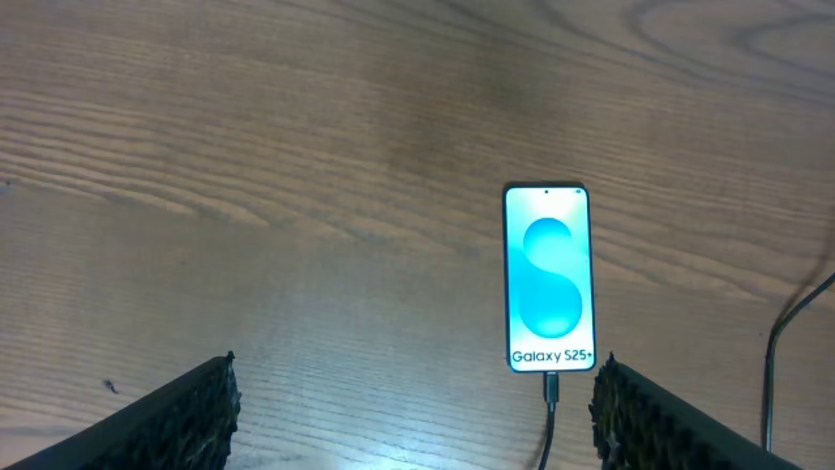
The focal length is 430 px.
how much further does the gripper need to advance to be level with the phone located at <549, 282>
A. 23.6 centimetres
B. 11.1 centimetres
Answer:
A
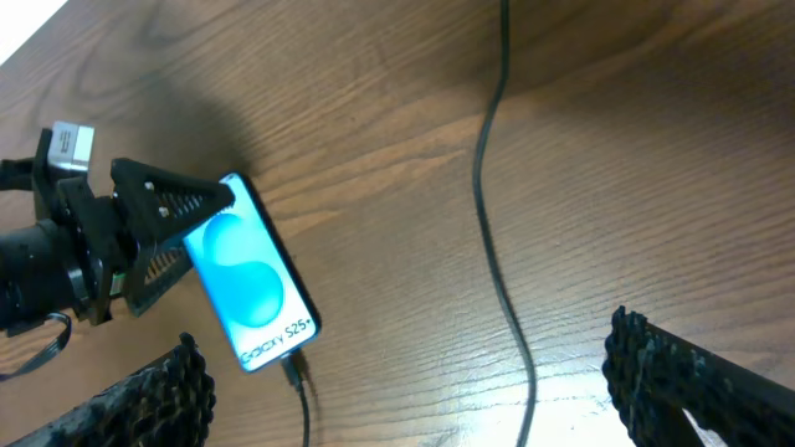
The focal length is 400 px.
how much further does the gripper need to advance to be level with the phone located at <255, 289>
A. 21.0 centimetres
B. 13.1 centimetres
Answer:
A
